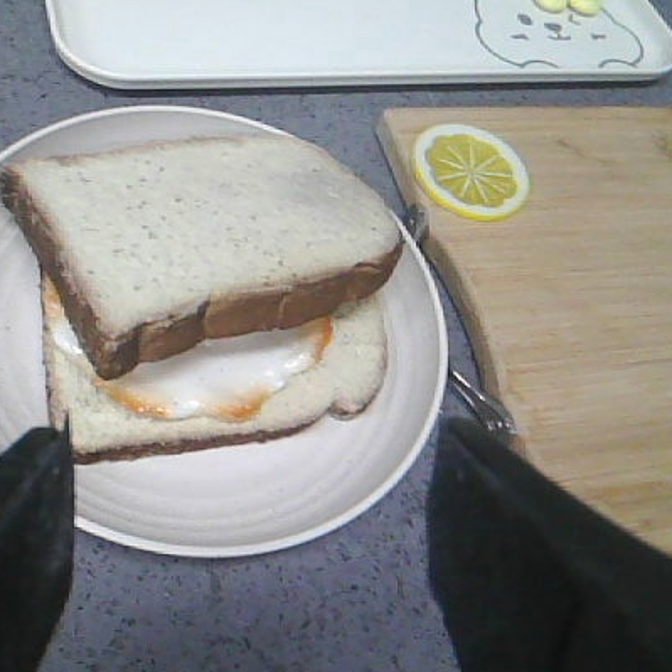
how wide is the sandwich, more than 0.17 m? (Y/N)
=> N.
Estimate how far from the lens the sandwich is. Report lengths in meters. Use a full sentence.
=> From the lens, the sandwich is about 0.284 m away.
